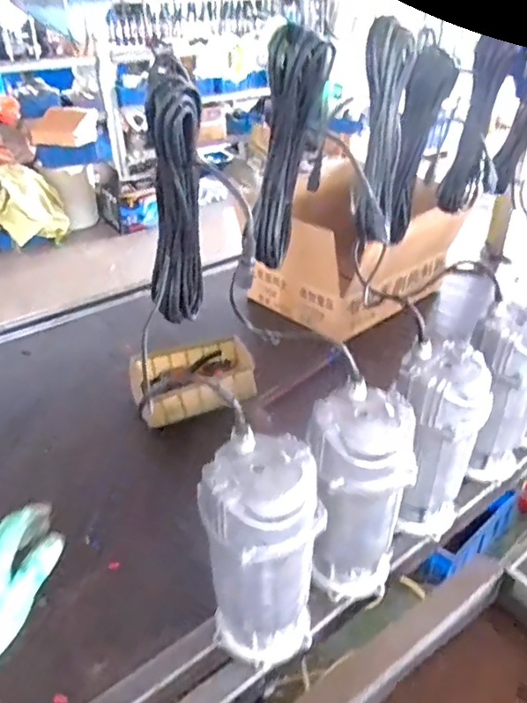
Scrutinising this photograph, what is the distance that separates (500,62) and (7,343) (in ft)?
4.191

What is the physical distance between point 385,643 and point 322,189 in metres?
1.042

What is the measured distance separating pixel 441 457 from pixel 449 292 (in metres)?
0.920

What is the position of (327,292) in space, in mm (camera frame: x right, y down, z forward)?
(152, -142, 1311)

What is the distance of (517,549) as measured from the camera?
174.8cm

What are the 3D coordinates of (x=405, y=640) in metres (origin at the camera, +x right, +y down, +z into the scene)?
(0.194, 0.394, 0.747)

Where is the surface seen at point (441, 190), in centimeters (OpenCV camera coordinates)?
(39.9, -36.0, 122.9)

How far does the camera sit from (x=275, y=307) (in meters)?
1.454

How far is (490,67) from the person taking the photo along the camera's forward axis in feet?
3.435

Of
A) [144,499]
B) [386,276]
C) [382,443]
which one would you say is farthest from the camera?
[386,276]

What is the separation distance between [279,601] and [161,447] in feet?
1.762

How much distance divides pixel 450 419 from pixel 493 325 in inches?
7.73

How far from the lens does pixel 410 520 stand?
2.880 feet

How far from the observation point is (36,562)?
512mm

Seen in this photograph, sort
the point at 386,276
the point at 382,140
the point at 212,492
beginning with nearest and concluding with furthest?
the point at 212,492 → the point at 382,140 → the point at 386,276

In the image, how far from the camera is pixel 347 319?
136.4cm

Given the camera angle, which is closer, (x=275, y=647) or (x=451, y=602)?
(x=275, y=647)

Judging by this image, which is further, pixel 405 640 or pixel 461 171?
pixel 461 171

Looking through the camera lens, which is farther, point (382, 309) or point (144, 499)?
point (382, 309)

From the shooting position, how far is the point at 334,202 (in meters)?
1.414

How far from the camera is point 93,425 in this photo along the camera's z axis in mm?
1190

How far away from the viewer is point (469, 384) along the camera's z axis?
0.725 m

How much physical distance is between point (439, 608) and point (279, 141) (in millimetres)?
719
